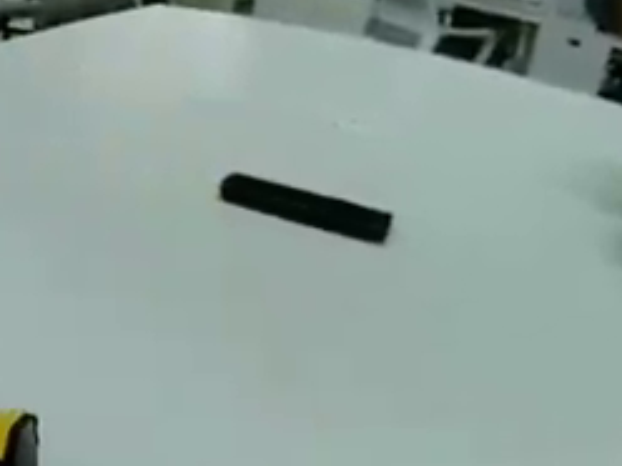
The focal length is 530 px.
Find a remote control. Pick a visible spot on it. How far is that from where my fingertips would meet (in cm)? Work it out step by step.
Where the fingertips would meet: pixel (378, 385), depth ≈ 12.8 cm
Remote control: pixel (304, 206), depth ≈ 44.5 cm
Ahead = object depth - fingertip depth = 44.5 - 12.8 = 31.7 cm
Right of the fingertips ≈ -3.6 cm
Down from the fingertips ≈ -2.4 cm
Straight-line distance = √(ahead² + right² + down²) = √(31.7² + (-3.6)² + (-2.4)²) = 32.0 cm
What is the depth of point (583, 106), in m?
0.952
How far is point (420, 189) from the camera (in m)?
0.522
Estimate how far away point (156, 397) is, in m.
0.251
